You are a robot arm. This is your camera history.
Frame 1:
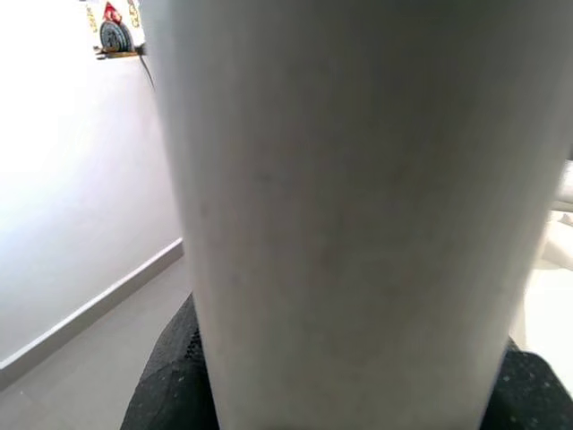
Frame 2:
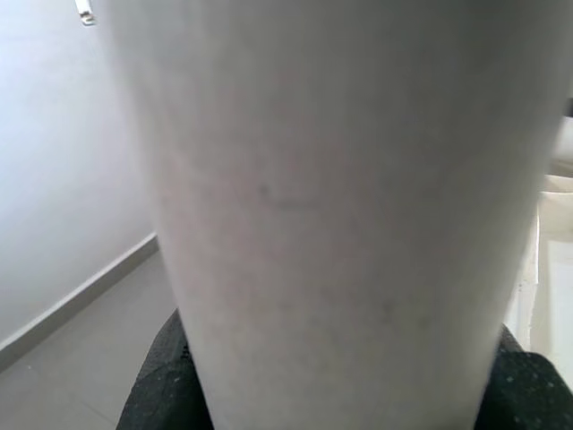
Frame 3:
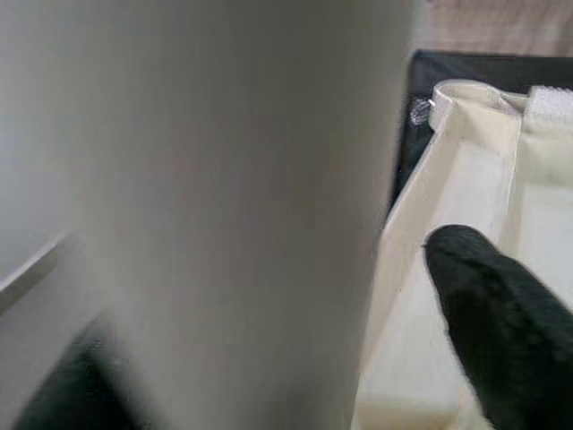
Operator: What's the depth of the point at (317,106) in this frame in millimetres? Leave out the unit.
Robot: 89
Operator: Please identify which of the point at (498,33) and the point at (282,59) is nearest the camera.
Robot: point at (282,59)
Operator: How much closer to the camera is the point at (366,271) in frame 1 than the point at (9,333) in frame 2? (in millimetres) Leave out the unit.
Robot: 975
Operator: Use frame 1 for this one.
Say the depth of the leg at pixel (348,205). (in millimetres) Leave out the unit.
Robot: 53
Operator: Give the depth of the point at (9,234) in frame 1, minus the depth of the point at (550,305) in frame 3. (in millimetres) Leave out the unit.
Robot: 878
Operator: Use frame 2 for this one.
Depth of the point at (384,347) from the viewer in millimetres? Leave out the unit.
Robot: 61
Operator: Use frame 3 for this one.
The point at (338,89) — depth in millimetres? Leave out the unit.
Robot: 95
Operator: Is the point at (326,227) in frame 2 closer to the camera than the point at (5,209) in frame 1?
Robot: Yes.
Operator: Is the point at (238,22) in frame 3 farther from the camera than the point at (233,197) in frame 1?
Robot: Yes.
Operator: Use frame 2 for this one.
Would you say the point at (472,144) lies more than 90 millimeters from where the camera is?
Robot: No.
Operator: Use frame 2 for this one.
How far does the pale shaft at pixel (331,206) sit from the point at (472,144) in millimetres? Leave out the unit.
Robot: 23
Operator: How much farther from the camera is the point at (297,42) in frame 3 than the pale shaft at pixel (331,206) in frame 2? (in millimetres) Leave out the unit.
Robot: 27
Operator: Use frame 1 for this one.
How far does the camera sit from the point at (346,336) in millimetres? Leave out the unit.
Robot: 59
